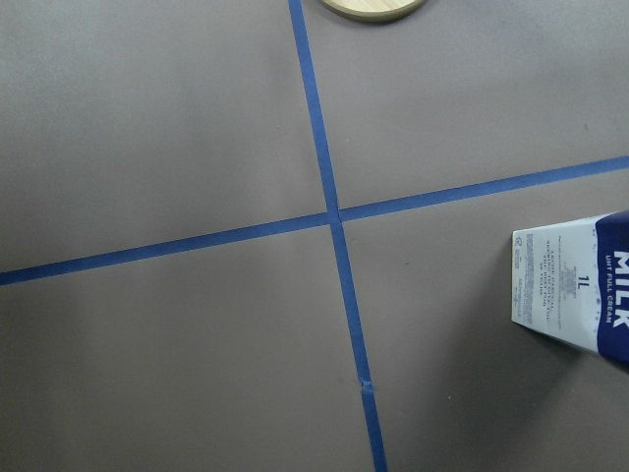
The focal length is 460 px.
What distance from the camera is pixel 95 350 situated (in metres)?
0.36

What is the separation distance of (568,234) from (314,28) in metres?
0.24

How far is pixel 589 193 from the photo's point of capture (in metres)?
0.35

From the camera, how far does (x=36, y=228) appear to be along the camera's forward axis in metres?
0.36

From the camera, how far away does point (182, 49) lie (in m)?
0.36

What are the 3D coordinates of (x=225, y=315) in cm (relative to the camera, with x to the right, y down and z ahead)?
(-7.0, 6.1, 36.0)

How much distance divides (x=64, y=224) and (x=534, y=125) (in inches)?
14.93

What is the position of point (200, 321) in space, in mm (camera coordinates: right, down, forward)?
(-90, 66, 360)

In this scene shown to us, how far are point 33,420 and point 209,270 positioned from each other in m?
0.18

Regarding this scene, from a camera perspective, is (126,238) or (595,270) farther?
(126,238)

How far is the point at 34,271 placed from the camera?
1.193 feet

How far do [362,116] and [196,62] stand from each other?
0.14 meters

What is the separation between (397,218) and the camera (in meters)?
0.36

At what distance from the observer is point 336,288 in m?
0.36

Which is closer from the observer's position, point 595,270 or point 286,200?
point 595,270

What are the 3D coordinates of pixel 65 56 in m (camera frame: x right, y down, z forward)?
(-0.201, -0.147, 0.367)

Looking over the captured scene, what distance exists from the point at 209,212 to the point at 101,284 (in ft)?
0.34

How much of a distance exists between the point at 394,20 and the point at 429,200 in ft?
0.47

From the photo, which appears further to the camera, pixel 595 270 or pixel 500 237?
pixel 500 237

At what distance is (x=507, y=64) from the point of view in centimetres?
35.6

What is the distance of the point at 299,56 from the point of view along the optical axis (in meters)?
0.36
